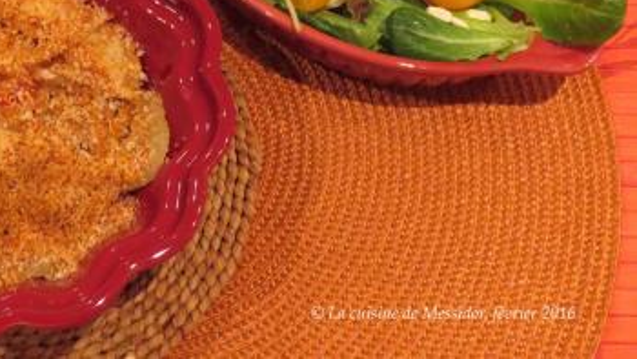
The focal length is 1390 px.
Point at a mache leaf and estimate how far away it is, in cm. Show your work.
Position in the image: (452, 37)
Edges: (386, 33), (528, 41)
Apparent size = sqrt((528 - 386)^2 + (41 - 33)^2) = 142 px
True size: about 4.8 cm
Distance = focal length * true size / apparent size = 1390 * 4.8 / 142 = 47.0 cm
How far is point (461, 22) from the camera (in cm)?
47.6
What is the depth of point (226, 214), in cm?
47.1
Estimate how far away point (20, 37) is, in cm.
46.8
